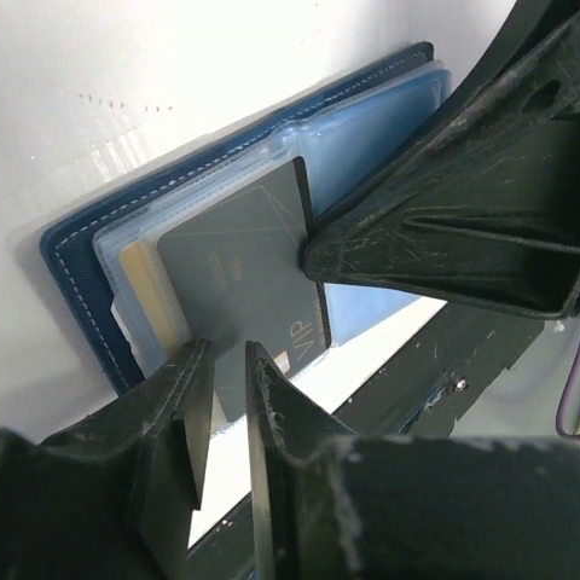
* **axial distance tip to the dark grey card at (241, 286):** 1.7 centimeters
